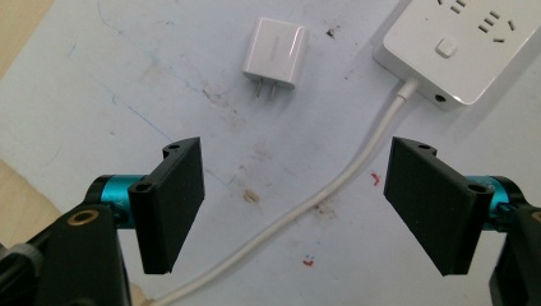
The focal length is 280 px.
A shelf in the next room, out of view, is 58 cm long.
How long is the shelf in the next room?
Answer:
The shelf in the next room is 58 cm long.
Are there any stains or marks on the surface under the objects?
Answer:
Yes
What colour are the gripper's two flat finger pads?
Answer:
Black
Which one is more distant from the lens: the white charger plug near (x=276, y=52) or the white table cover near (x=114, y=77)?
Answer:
Of the white charger plug near (x=276, y=52) and the white table cover near (x=114, y=77), the one with the larger depth is the white table cover.
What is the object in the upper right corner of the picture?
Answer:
It is a power strip.
